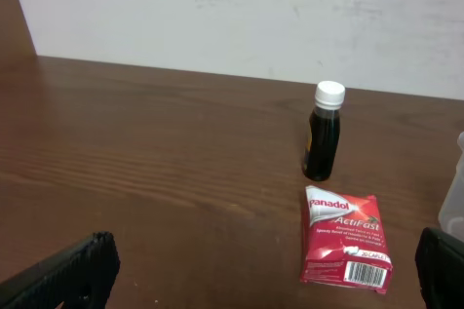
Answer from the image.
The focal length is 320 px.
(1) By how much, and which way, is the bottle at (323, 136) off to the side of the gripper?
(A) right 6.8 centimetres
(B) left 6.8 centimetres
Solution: A
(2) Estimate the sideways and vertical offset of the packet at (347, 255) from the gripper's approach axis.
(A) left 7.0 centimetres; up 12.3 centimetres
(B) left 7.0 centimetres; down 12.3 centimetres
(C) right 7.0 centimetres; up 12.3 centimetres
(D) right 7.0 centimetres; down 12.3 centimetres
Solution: D
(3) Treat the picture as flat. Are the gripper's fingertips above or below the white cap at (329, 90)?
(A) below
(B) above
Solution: A
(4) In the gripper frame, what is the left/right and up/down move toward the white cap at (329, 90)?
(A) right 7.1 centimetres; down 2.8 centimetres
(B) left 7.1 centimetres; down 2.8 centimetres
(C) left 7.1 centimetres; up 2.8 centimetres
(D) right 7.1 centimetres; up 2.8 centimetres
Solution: A
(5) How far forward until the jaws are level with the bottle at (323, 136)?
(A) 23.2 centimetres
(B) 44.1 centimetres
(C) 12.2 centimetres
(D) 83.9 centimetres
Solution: A
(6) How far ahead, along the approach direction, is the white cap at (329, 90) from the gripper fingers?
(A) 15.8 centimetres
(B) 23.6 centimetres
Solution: B
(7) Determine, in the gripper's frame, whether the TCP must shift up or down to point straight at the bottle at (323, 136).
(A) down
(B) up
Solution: A
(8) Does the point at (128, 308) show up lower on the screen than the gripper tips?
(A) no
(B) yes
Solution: B
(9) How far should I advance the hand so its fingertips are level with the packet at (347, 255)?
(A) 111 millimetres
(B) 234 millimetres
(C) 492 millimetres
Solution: A
